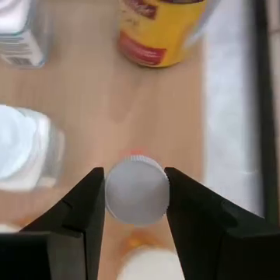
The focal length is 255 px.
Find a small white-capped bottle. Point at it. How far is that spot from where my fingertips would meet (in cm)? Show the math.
Where the fingertips would meet: at (142, 183), depth: about 10.9 cm
Small white-capped bottle: at (136, 189), depth: about 9.7 cm
Forward = object depth - fingertip depth = 9.7 - 10.9 = -1.2 cm
Right of the fingertips: about -0.3 cm
Down from the fingertips: about 0.0 cm
Total distance = sqrt(forward^2 + right^2 + down^2) = sqrt((-1.2)^2 + (-0.3)^2 + 0.0^2) = 1.2 cm
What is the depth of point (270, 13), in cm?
40.7
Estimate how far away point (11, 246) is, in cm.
3.4
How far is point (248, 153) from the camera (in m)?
0.365
